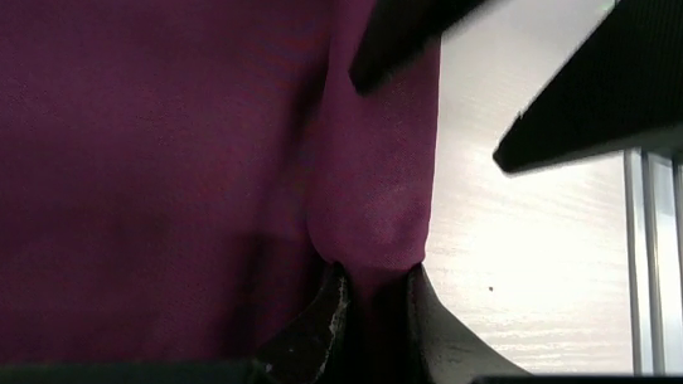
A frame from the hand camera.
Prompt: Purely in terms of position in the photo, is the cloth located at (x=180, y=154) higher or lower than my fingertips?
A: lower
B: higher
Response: B

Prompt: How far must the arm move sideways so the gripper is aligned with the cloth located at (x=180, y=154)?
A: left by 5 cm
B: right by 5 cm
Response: A

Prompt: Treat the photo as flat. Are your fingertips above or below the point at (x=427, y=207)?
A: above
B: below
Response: B

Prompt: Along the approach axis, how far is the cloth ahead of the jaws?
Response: 2 cm

